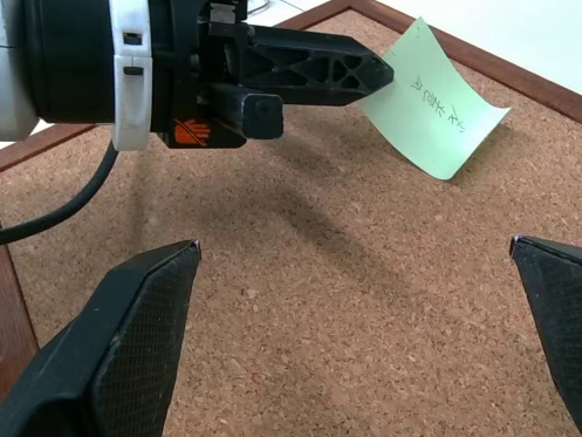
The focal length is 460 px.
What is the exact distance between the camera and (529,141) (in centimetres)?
21.8

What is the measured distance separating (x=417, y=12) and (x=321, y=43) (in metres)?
0.20

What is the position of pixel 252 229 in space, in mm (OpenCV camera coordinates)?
(-17, 5, 207)

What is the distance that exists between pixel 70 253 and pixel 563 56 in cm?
30.2

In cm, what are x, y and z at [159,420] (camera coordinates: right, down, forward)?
(-2.2, 3.4, 7.7)

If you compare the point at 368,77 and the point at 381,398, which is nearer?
the point at 381,398

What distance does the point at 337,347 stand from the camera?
6.49 inches

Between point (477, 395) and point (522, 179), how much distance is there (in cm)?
10.4

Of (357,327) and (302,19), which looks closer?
(357,327)

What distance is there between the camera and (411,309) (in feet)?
0.56

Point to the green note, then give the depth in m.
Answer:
[438,103], 0.217 m

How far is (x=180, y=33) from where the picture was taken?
145mm

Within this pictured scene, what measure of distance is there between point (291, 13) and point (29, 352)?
296mm

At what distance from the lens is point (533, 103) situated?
0.773 ft

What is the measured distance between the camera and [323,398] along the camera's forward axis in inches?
6.05

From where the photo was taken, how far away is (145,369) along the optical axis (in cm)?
7.1

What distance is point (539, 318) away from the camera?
0.09m
